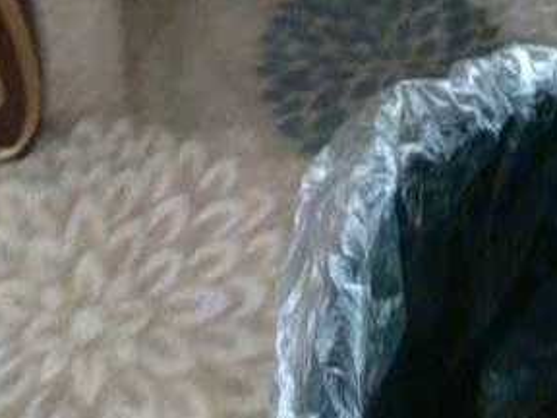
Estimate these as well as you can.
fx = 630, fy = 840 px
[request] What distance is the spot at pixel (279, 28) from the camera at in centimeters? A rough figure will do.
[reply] 87 centimeters
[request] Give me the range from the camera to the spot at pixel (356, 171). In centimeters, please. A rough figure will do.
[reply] 20 centimeters
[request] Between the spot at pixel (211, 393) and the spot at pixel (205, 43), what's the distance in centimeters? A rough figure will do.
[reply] 39 centimeters
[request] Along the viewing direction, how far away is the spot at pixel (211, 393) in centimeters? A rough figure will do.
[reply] 58 centimeters
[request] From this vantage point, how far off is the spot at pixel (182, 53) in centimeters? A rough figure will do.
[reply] 83 centimeters
